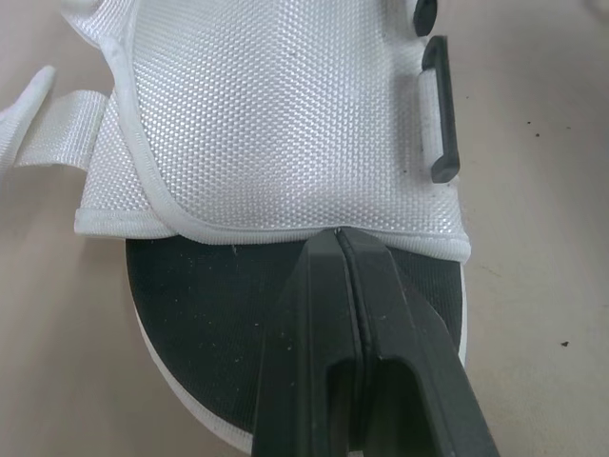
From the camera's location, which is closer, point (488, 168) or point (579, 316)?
point (579, 316)

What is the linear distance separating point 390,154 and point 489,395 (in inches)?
2.75

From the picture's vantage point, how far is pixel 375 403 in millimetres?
59

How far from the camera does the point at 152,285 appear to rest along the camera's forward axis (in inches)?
4.09

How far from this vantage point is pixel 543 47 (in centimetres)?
17.2

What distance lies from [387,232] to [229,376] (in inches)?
2.10

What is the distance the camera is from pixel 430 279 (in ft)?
0.328

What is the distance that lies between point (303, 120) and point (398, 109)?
0.027m

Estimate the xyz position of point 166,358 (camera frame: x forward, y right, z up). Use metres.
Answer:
(0.096, -0.036, -0.034)

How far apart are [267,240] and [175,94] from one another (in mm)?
53

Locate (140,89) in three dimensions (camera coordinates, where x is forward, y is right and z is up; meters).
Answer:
(0.114, -0.051, 0.043)

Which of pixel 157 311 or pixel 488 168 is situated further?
pixel 488 168

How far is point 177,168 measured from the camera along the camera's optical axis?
0.107 meters

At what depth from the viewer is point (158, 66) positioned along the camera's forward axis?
114 mm

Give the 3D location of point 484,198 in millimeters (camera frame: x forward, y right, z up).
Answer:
(130, 62, 10)

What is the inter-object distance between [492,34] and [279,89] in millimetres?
136

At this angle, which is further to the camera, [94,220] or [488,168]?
[488,168]

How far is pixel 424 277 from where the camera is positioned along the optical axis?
99mm

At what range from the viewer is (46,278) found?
0.446 feet

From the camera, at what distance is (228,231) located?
0.336ft

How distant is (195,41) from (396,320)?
0.337ft
